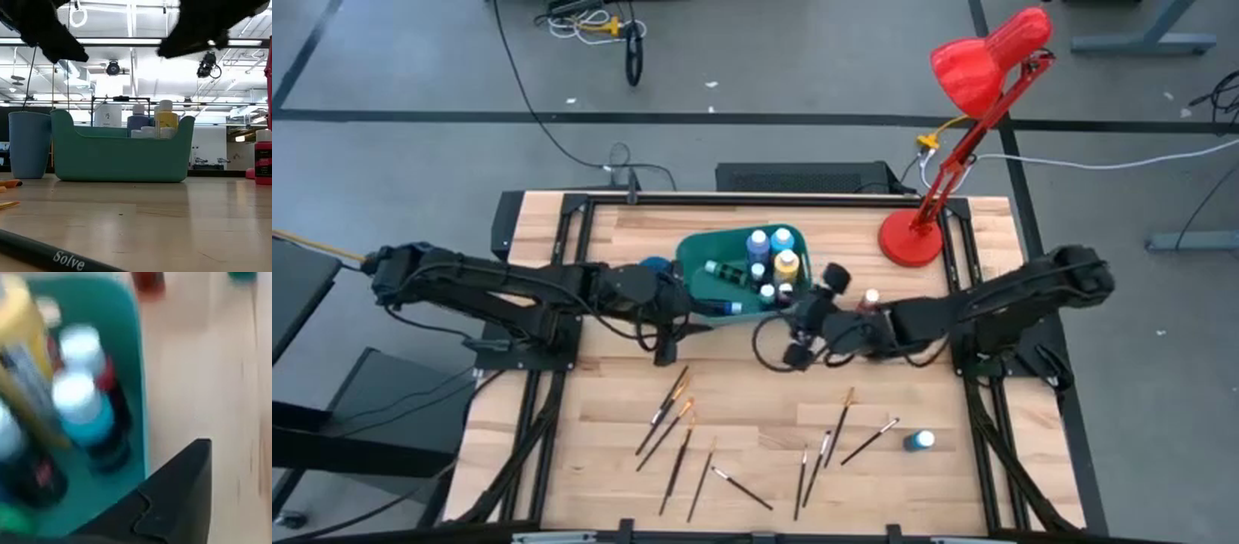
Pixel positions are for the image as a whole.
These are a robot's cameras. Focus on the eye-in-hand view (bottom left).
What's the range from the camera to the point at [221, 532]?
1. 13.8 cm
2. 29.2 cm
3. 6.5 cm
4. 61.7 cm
2. 29.2 cm
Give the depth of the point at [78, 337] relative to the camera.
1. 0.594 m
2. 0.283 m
2. 0.283 m
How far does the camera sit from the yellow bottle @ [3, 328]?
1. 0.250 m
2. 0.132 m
1. 0.250 m
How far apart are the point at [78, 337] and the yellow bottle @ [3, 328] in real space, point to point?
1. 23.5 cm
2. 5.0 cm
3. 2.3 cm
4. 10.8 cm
2. 5.0 cm
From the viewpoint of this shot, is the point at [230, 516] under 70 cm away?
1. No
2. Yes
2. Yes
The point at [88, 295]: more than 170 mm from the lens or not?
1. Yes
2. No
1. Yes
